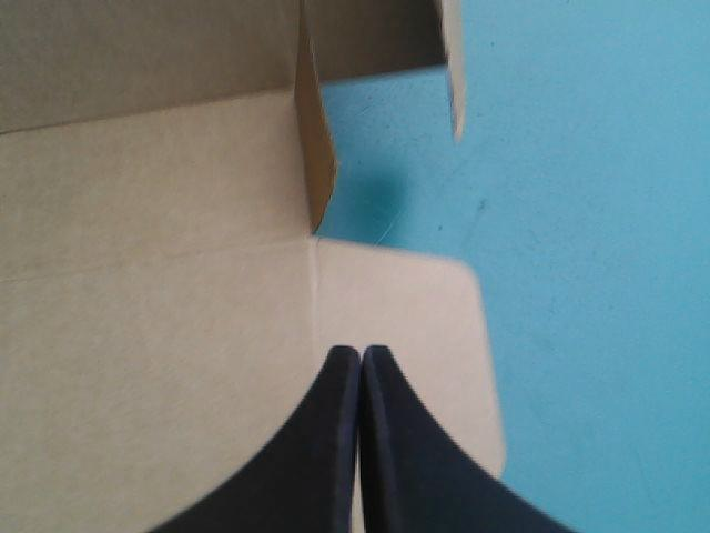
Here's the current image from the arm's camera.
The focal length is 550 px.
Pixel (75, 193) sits 36 cm from the camera.
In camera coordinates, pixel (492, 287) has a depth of 37 cm.
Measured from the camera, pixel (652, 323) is 38 cm away.
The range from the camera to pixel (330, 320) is 35 cm.
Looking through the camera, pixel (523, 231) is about 39 cm away.
